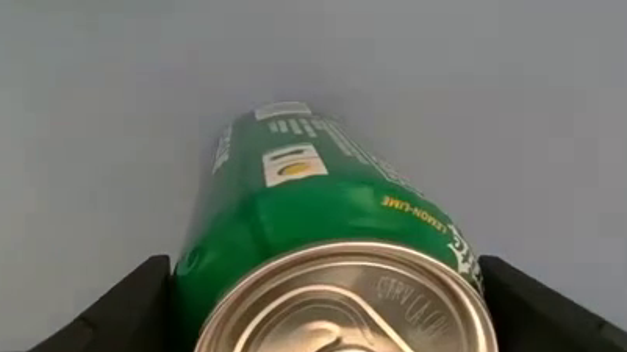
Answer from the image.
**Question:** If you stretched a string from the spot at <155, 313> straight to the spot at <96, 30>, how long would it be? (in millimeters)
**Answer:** Straight-line distance, the spot at <155, 313> to the spot at <96, 30>: 138 millimetres.

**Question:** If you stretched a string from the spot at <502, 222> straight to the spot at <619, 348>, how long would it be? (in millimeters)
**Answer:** Straight-line distance, the spot at <502, 222> to the spot at <619, 348>: 144 millimetres.

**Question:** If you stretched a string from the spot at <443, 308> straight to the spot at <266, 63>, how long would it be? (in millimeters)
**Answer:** Straight-line distance, the spot at <443, 308> to the spot at <266, 63>: 131 millimetres.

